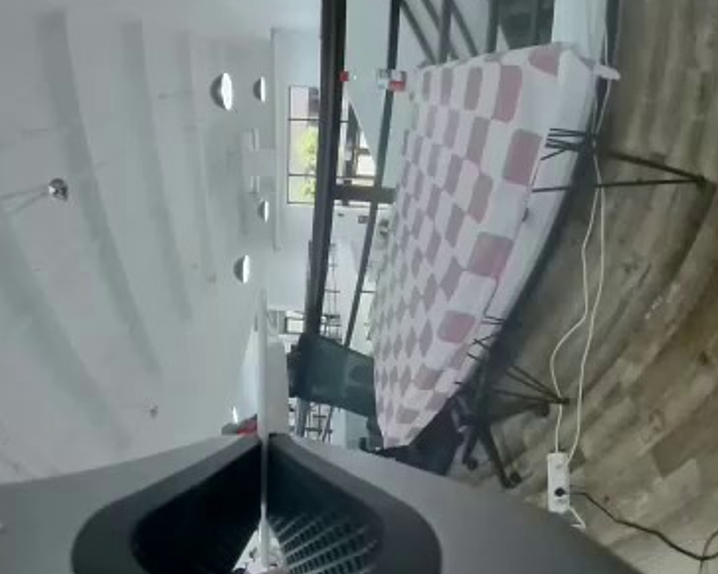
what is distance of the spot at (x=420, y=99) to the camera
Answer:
876mm
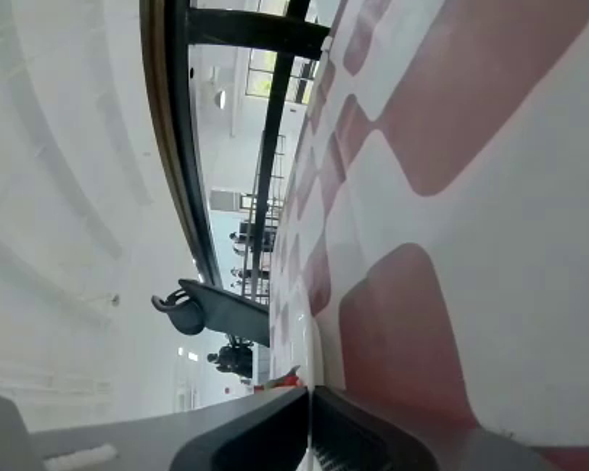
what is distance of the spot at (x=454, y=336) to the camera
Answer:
51mm
